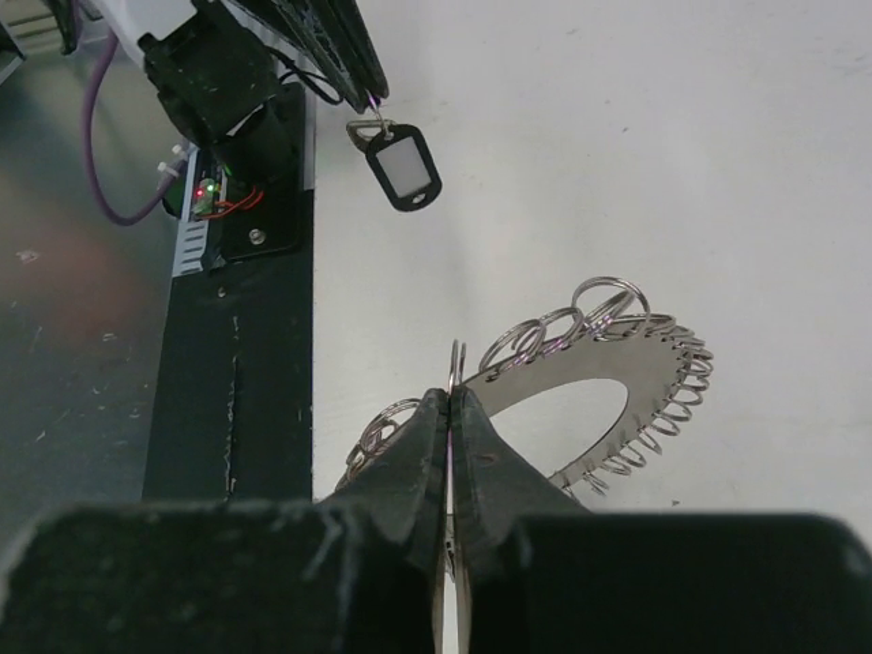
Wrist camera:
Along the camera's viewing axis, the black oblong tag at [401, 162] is 22.2 centimetres out.
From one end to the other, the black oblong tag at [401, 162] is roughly 3.2 centimetres.
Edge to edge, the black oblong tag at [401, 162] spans 2.2 centimetres.
